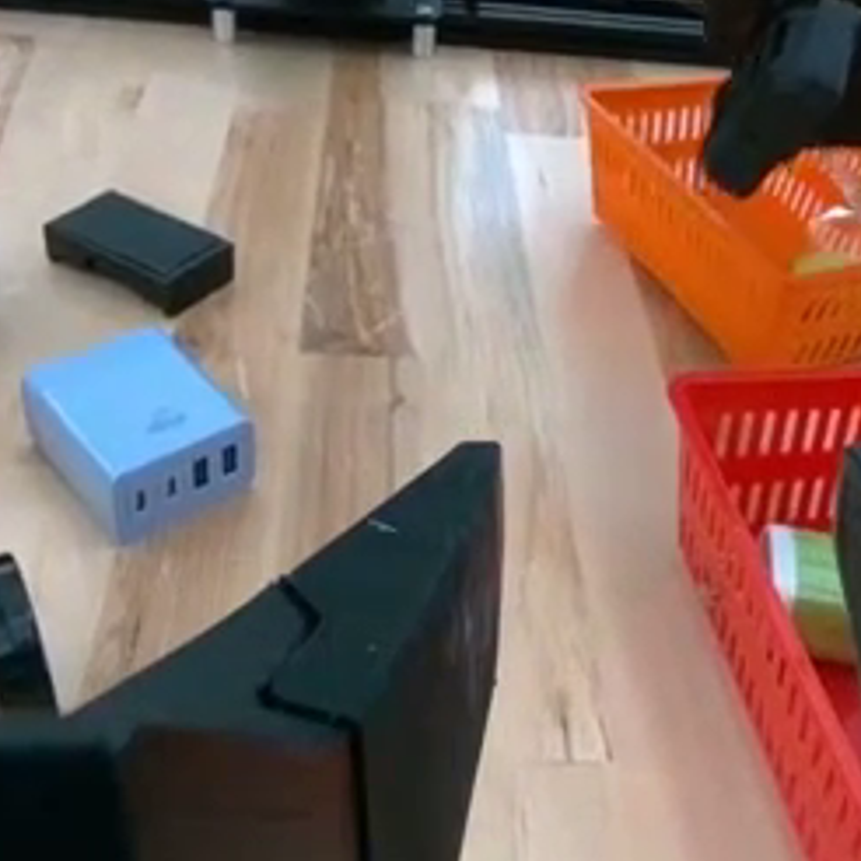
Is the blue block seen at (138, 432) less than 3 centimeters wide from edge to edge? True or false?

False.

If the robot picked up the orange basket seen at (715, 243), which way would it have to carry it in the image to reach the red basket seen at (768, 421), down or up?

down

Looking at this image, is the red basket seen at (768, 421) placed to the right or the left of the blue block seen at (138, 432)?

right

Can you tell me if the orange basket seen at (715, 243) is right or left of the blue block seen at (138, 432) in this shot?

right

